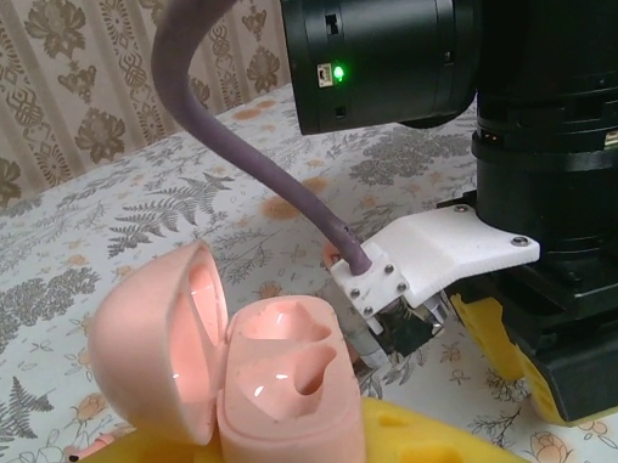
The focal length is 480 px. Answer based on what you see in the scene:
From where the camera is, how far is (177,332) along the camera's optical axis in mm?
66

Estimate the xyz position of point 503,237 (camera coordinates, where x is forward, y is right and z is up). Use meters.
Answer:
(0.185, 0.075, -0.002)

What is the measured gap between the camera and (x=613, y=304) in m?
0.16

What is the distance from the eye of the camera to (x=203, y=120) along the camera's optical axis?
0.09 meters

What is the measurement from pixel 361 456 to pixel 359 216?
1.180ft

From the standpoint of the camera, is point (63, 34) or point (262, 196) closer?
point (262, 196)

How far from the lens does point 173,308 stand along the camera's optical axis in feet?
0.20

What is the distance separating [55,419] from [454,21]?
295mm

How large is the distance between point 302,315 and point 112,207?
17.56 inches

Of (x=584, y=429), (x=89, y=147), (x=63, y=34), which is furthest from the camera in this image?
(x=89, y=147)

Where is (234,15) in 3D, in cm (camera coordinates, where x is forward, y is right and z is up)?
(69.4, -11.0, 31.5)

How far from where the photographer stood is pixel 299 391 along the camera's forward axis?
0.241ft

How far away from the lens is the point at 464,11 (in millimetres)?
150

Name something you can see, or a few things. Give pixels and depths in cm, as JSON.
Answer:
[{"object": "charging case", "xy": [288, 407], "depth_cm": 7.0}, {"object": "lid", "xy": [155, 346], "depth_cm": 5.5}]

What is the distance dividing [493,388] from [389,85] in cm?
18.5

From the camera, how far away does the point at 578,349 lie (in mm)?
182

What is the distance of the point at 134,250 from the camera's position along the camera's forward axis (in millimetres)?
416

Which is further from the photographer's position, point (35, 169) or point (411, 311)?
point (35, 169)
